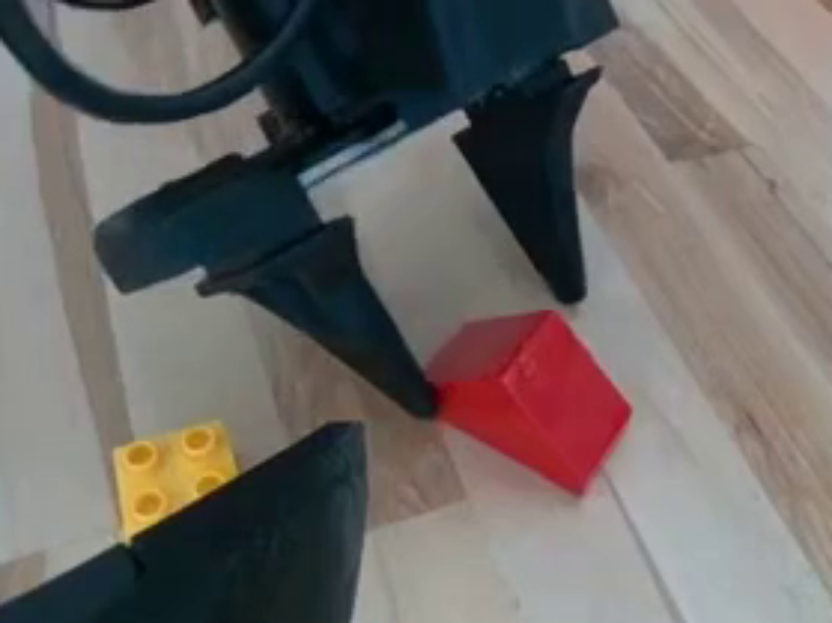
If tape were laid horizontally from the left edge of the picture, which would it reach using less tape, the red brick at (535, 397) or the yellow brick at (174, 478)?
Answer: The yellow brick
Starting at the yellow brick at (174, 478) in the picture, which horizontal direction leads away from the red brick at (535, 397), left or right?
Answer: Left
